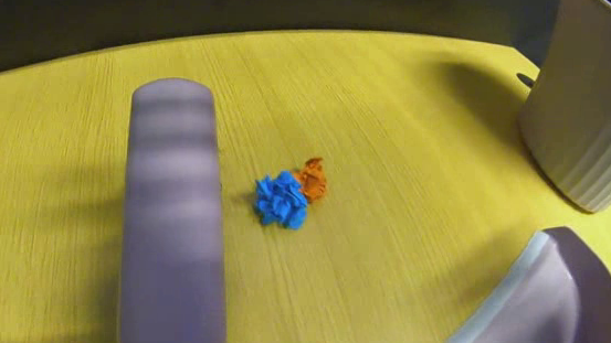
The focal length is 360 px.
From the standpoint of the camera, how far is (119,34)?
350 mm

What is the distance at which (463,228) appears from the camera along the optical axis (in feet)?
0.950

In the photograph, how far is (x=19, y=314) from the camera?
0.152 metres

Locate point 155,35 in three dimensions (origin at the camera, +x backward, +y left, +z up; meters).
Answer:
(-0.375, 0.167, 0.193)

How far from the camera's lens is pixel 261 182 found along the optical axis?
241 millimetres

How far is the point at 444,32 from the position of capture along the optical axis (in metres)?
0.545

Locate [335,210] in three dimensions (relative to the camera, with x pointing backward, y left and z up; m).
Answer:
(-0.270, -0.024, -0.032)

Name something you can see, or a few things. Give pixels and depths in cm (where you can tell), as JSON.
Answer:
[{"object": "orange scrap", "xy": [313, 177], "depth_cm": 26.9}, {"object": "garbage bin", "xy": [599, 97]}, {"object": "broom", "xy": [174, 235], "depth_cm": 10.4}, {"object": "dustpan", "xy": [534, 334]}]

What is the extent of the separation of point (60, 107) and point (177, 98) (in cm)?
25.3

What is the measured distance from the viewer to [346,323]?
21.0 cm

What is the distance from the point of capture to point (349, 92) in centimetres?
38.3

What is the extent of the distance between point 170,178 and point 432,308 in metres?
0.214

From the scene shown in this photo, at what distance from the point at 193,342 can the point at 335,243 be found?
0.547 feet

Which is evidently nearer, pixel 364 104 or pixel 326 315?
pixel 326 315

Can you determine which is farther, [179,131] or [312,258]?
[312,258]

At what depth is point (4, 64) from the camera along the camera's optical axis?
0.992 feet

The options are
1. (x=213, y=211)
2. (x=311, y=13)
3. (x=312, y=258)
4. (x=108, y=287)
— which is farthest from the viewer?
(x=311, y=13)

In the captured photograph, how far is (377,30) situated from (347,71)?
0.149 m
